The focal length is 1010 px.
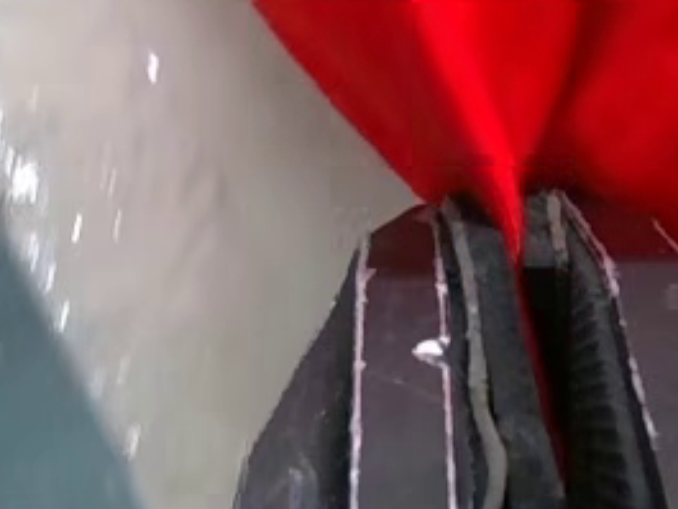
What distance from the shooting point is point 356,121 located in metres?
0.10

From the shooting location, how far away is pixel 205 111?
102 millimetres

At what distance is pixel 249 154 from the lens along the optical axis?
101 mm

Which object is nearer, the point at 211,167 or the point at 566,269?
the point at 566,269

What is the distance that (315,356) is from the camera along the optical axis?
0.07 metres

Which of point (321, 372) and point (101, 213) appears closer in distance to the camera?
point (321, 372)

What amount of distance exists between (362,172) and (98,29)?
0.03 m

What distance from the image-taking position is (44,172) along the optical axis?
0.11 meters

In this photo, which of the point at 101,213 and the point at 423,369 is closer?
the point at 423,369

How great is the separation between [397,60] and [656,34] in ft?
0.07

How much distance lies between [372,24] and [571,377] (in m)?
0.04

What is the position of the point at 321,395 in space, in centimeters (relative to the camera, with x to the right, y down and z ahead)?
(-0.1, 0.9, 7.0)

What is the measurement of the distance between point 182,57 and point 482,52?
33 mm

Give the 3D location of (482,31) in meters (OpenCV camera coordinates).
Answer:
(0.013, -0.020, 0.086)

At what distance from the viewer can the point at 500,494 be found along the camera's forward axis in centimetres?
6.5

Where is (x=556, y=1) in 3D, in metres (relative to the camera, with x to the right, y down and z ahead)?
(0.019, -0.023, 0.087)

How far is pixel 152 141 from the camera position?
104 mm

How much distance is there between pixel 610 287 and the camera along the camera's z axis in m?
0.07

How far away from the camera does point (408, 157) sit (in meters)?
0.09

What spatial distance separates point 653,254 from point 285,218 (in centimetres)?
4.0

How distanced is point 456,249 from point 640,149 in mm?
20
